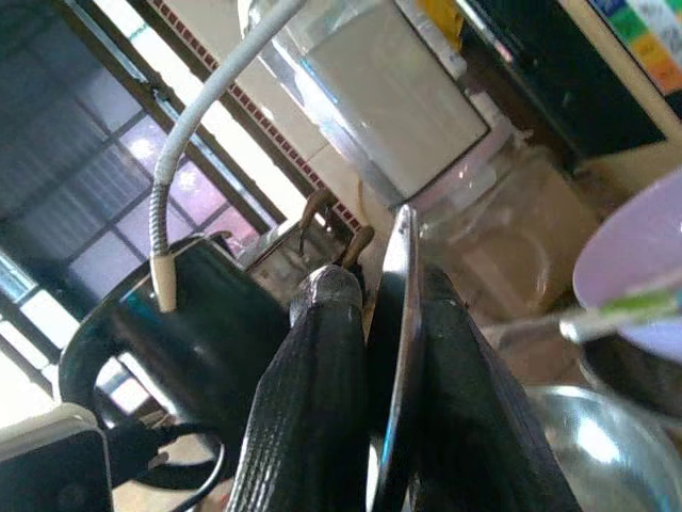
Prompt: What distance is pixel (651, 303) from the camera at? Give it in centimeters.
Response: 18.0 cm

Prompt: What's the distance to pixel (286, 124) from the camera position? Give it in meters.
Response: 0.898 m

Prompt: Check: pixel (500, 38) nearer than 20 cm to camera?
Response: No

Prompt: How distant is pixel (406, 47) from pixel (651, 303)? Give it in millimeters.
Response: 268 mm

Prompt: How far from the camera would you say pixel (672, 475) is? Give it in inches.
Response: 6.1 in

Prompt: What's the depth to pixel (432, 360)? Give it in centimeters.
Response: 6.3 cm

